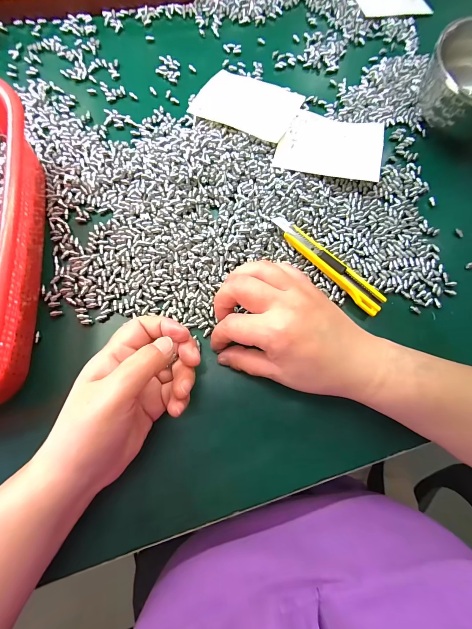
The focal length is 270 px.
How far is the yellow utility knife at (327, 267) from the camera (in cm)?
26.4
